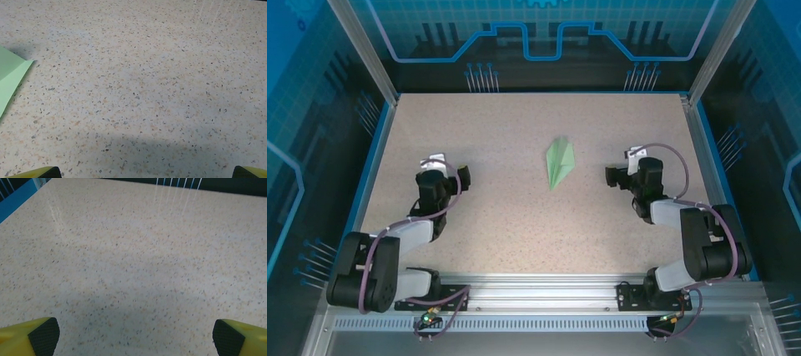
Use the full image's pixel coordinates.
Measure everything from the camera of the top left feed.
Relative to my fingers, the plane at (9, 73) is on my left.
In the tool frame, the up-or-down offset from the tool line to the plane at (9, 73) is 1.6 cm up.
Along the tool axis, the plane at (9, 73) sits beyond the tool tip by 14.6 cm.
